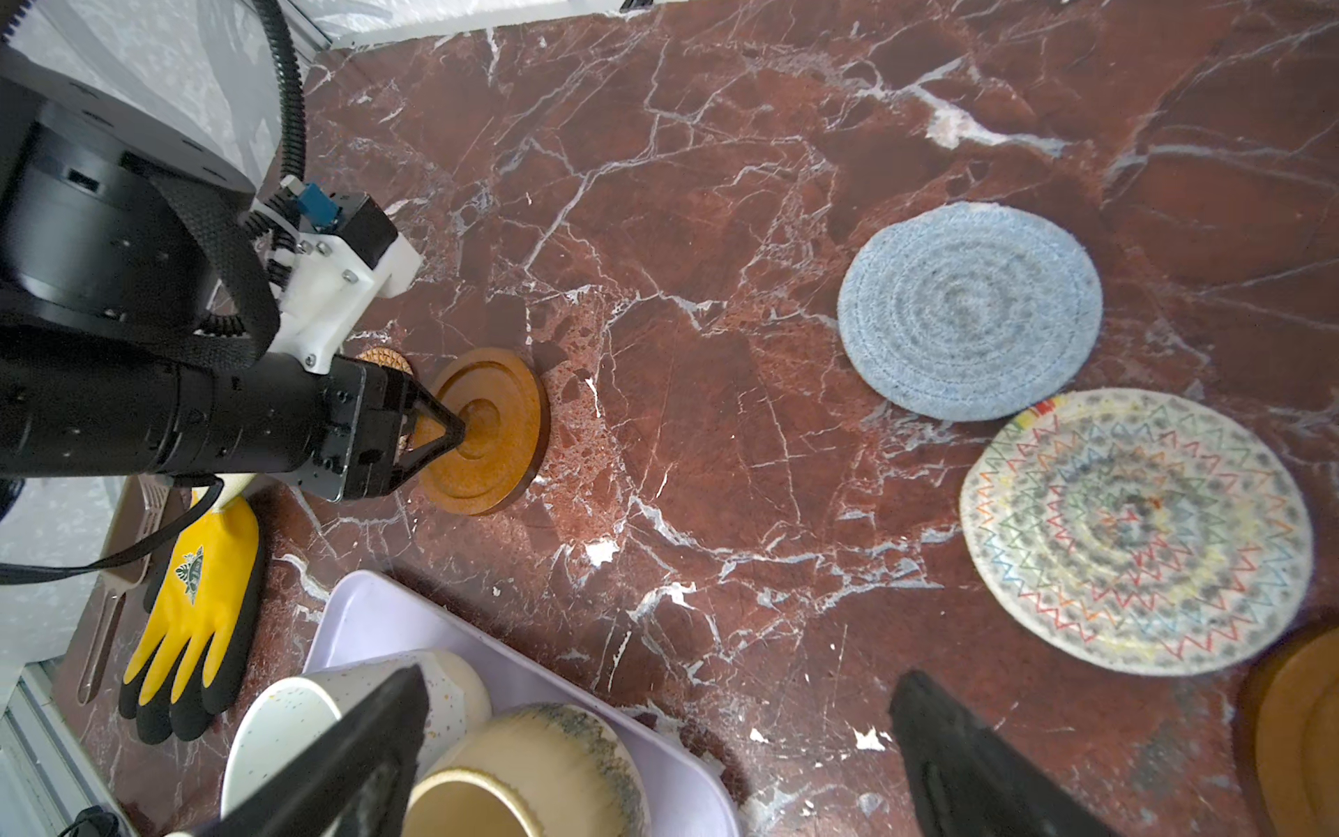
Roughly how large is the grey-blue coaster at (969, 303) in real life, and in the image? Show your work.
Actual span ≈ 10.5 cm
Edge pixels: (970, 203), (970, 420)
Span in pixels = 420 - 203 = 217 px
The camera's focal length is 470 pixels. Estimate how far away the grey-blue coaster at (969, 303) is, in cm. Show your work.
Depth = focal length · actual span / span in pixels = 470 · 10.5 / 217 = 22.7 cm
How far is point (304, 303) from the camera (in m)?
0.240
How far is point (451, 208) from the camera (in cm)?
39.9
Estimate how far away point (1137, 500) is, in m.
0.190
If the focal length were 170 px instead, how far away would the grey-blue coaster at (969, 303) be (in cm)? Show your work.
Depth = focal length · actual span / span in pixels = 170 · 10.5 / 217 = 8.2 cm
